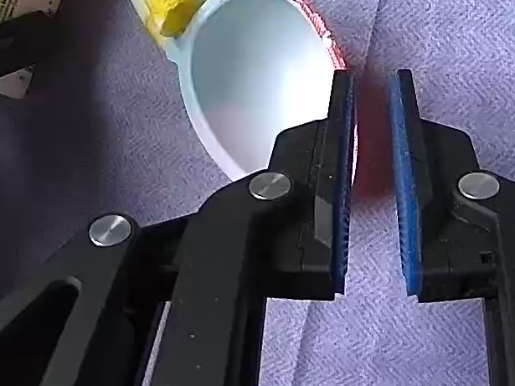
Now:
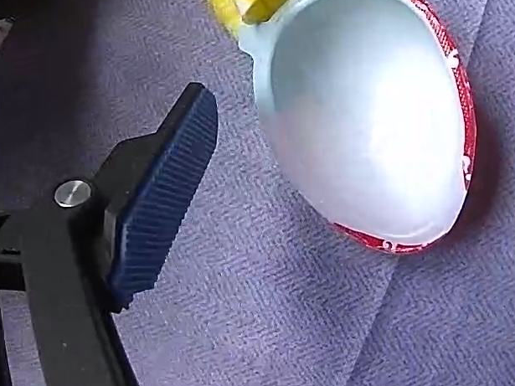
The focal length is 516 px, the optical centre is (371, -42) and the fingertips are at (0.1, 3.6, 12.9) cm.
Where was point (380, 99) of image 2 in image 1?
[286, 89]
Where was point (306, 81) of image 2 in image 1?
[225, 81]
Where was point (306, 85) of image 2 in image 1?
[226, 85]
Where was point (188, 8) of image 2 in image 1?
[138, 35]
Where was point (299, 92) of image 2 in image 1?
[221, 92]
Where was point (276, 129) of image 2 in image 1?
[201, 121]
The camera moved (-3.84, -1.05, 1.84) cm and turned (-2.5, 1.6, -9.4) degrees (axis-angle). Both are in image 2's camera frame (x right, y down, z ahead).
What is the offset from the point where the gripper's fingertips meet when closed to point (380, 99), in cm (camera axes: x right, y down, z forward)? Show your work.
Same point in image 1: (286, 89)
Lens distortion: small
Corrected for the turn = (286, 89) rotated by (2.5, -1.6, 9.4) degrees = (254, 49)
Disparity in x = 254 − 380 = -126 px
Pixels from centre = 254 − 371 = -117 px
Depth = (focal length × move right − pixels from centre × move ahead) / disparity = (516 × (-3.84) − (-117) × 1.84) / (-126) = (-1981.44 − (-215.28)) / (-126) = -1766.16 / (-126) = 14.0 cm
Right of the camera = (x − centre x) × depth / focal length = (380 − 371) × 14.0 / 516 = 0.2 cm
Down from the camera = (y − centre y) × depth / focal length = (99 − (-42)) × 14.0 / 516 = 3.8 cm
Offset = (right, down, depth) − fingertips = (0.2, 3.8, 14.0) − (0.1, 3.6, 12.9) = (0.1, 0.2, 1.1) cm
Would the fingertips close on that exact spot? maybe
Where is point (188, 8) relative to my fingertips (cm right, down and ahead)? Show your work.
Same point in image 1: (138, 35)
Lens distortion: too large to triangulate
Depth by eye ≈ 16.4 cm
Right of the camera ≈ -6.1 cm
Down from the camera ≈ 1.7 cm
Offset = (right, down, depth) − fingertips = (-6.1, 1.7, 16.4) − (0.1, 3.6, 12.9) = (-6.2, -1.9, 3.5) cm
Would the fingertips close on that exact spot? no
